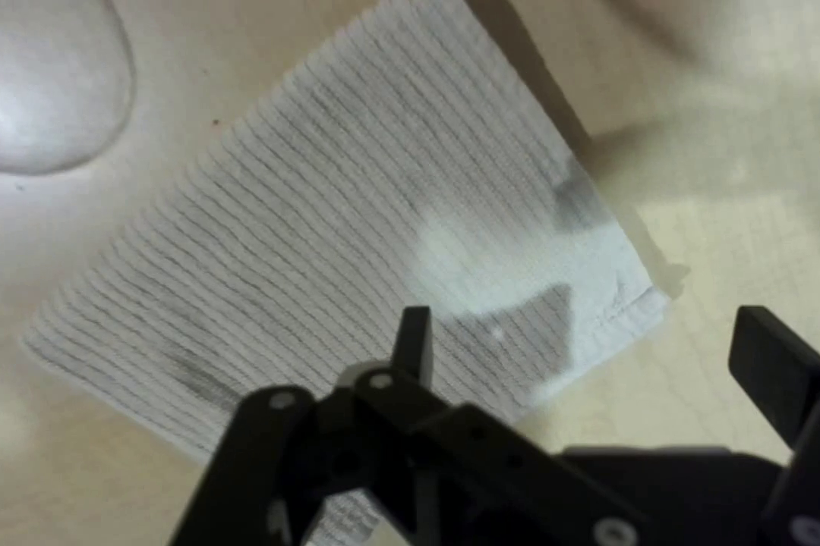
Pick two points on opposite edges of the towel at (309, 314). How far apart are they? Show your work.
Actual size ≈ 22.1 cm
Endpoints: (153, 429), (558, 133)
Apparent size = √((558 - 153)² + (429 - 133)²) = 502 px
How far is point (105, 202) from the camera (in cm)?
21.9
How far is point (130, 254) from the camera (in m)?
0.223
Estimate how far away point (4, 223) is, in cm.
21.7
